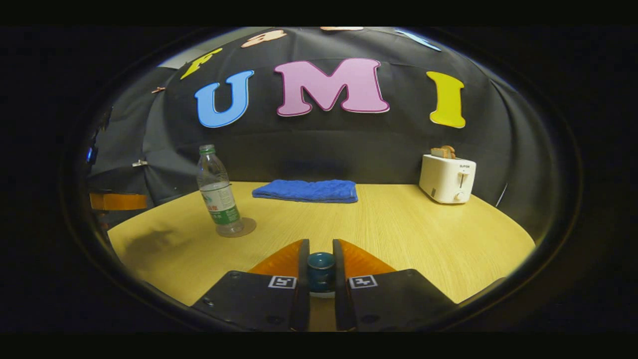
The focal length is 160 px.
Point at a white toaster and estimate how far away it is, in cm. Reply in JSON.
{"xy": [446, 181], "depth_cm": 35.4}
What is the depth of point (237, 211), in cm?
29.7
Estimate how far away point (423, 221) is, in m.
0.310
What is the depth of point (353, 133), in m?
0.511
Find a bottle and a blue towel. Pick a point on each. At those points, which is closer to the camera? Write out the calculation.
Bottle: at (213, 182), depth ≈ 24.2 cm
Blue towel: at (335, 191), depth ≈ 49.7 cm
Comparison: 24.2 < 49.7
Answer: bottle
